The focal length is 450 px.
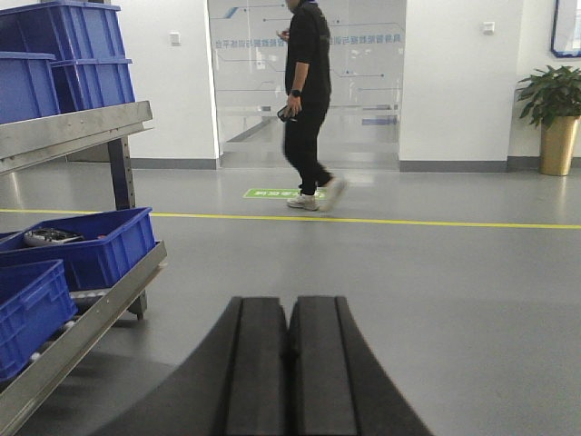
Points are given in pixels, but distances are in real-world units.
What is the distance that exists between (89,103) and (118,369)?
0.905 metres

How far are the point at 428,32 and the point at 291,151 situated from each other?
6.095ft

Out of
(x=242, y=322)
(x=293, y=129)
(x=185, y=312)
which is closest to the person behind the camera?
(x=242, y=322)

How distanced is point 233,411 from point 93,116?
56.72 inches

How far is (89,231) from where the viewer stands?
67.97 inches

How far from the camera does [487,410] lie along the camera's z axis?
4.371ft

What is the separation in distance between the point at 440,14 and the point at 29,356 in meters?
3.881

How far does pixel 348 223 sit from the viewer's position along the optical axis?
288.1 centimetres

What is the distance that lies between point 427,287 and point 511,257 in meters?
0.606

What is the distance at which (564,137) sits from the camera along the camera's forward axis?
149.15 inches

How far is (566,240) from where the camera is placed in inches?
99.63

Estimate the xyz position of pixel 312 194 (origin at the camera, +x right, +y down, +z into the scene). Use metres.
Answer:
(0.234, -0.024, 3.195)

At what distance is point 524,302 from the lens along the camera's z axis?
191.1 centimetres

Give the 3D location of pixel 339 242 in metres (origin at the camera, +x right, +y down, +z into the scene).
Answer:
(0.345, 0.258, 2.577)

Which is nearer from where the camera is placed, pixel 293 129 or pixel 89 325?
pixel 89 325

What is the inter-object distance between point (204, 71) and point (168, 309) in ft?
9.407

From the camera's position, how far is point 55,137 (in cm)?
119.8

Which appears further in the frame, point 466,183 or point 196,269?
point 466,183

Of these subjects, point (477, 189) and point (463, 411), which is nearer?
point (463, 411)

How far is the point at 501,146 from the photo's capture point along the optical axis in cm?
398.6

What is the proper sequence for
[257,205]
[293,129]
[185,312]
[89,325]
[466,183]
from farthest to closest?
[466,183] > [257,205] > [293,129] > [185,312] > [89,325]

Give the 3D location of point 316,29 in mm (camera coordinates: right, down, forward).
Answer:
(216, -1005, 2682)

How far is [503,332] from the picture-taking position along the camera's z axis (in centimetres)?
170.0
